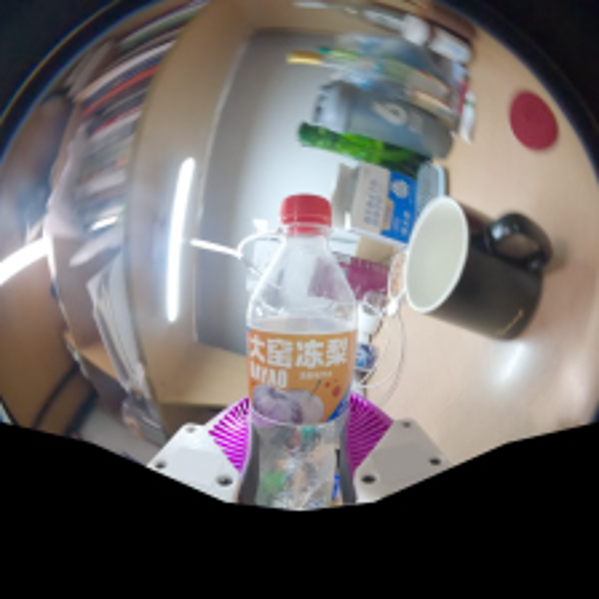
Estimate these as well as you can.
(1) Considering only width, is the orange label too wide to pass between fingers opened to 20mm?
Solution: Yep.
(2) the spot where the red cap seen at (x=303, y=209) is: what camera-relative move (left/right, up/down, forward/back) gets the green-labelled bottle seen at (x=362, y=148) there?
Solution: Left 112mm, then down 237mm, then back 256mm.
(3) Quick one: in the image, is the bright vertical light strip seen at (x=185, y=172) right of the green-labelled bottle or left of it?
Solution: Left.
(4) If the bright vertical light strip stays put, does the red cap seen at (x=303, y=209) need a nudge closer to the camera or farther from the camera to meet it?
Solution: Farther.
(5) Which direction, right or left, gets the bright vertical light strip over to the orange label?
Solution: Right.
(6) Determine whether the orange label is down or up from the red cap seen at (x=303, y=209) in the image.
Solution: Down.
